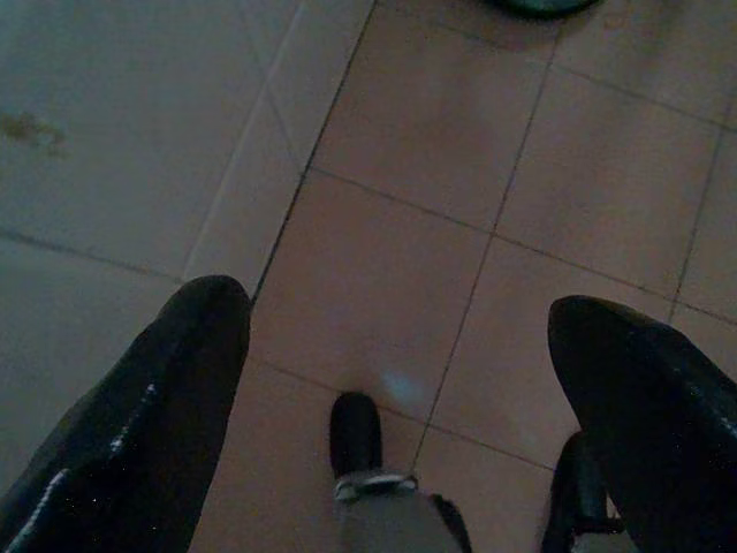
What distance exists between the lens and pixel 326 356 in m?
0.659

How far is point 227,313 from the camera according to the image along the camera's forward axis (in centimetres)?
8.6

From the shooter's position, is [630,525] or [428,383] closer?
[630,525]

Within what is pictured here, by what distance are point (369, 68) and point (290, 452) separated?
0.569m

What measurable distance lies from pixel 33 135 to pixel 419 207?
51.5 centimetres

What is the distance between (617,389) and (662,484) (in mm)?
15

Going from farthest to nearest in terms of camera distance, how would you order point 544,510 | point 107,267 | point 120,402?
point 544,510
point 107,267
point 120,402

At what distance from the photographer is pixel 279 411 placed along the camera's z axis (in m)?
0.651

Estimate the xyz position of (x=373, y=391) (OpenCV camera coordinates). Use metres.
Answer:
(0.002, 0.161, 0.656)

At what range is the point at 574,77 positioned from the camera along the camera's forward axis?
2.347 feet

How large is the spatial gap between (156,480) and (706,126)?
88.0cm

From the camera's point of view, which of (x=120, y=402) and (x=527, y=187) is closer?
(x=120, y=402)

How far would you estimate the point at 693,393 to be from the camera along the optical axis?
62 mm

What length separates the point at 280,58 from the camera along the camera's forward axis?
0.464 meters

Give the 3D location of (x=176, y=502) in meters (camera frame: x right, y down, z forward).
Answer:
(-0.029, 0.033, 0.069)

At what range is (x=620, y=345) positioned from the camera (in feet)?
0.250

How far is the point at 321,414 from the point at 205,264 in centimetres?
29.5

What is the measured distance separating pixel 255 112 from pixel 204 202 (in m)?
0.105

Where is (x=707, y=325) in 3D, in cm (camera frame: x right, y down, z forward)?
(47.8, 7.1, 66.6)

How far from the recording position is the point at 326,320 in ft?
2.200

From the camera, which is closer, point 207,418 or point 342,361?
point 207,418

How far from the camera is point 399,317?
2.187 ft

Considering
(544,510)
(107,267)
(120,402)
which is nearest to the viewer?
(120,402)
